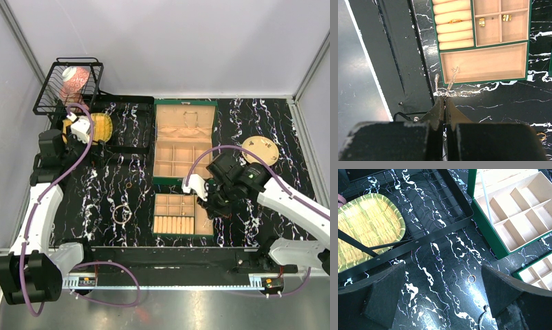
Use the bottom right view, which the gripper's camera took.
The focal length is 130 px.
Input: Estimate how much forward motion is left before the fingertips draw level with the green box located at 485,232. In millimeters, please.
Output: About 191 mm
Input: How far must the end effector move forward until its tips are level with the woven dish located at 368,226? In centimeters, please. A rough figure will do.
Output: About 19 cm
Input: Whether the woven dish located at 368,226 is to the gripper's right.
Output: No
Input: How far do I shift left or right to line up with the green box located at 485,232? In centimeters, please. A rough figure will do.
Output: Right by 11 cm
